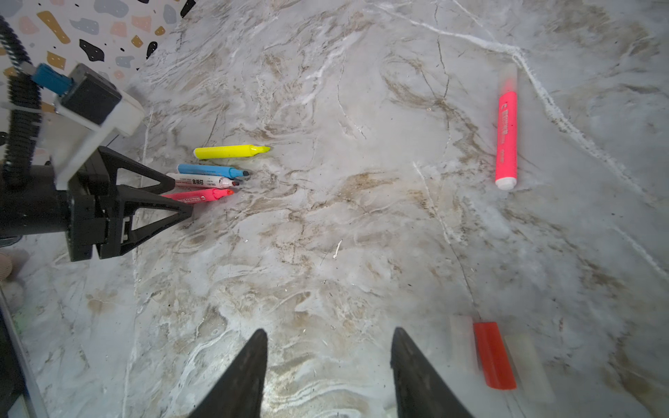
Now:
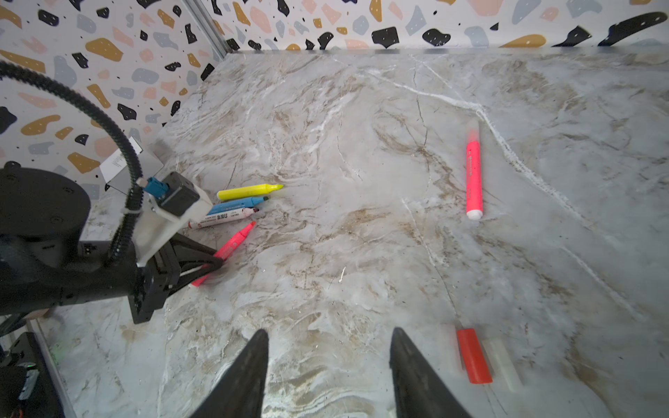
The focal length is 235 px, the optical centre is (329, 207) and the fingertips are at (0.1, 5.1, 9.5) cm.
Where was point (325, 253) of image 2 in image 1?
[318, 223]
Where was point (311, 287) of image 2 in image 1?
[300, 262]
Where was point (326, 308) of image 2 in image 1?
[317, 288]
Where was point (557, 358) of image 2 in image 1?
[598, 362]
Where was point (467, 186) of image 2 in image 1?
[498, 149]
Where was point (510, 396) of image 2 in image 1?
[536, 404]
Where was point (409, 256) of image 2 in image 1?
[418, 231]
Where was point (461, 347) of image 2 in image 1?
[479, 343]
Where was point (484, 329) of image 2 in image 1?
[508, 322]
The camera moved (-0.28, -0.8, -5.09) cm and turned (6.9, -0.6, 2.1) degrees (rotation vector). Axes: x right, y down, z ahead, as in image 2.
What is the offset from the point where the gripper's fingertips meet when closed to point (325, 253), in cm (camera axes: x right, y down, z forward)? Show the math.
In image 1: (318, 223)
Lens distortion: small
Without the rotation = (318, 223) rotated by (-6.9, 0.6, -2.1) degrees = (321, 252)
Parallax in x = 321 - 325 = -4 px, too small to triangulate
Estimated depth ≈ 30.2 cm
Right of the camera ≈ -0.6 cm
Down from the camera ≈ 5.5 cm
From the fingertips = (right, down, depth) - fingertips = (-0.6, 5.5, 30.2) - (0.1, 5.1, 9.5) = (-0.7, 0.4, 20.7) cm
Between the fingers? no
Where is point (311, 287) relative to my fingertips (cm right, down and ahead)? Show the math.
In image 1: (300, 262)
Lens distortion: small
Without the rotation = (300, 262) rotated by (-6.9, 0.6, -2.1) degrees = (304, 294)
Parallax in x = 304 - 311 = -7 px, too small to triangulate
Estimated depth ≈ 28.7 cm
Right of the camera ≈ -2.2 cm
Down from the camera ≈ 9.1 cm
From the fingertips = (right, down, depth) - fingertips = (-2.2, 9.1, 28.7) - (0.1, 5.1, 9.5) = (-2.3, 4.0, 19.2) cm
Between the fingers? no
